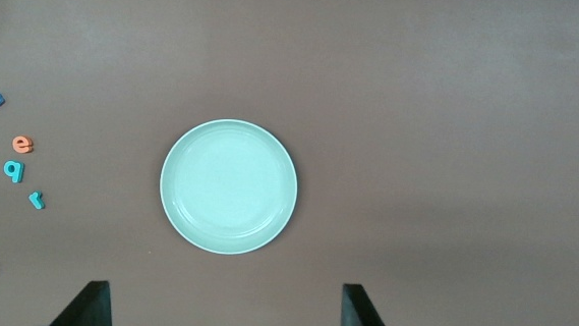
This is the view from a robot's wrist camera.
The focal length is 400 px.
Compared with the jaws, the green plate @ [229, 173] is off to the left.
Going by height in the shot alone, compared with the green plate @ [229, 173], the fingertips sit lower.
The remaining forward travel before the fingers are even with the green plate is 42.5 centimetres.
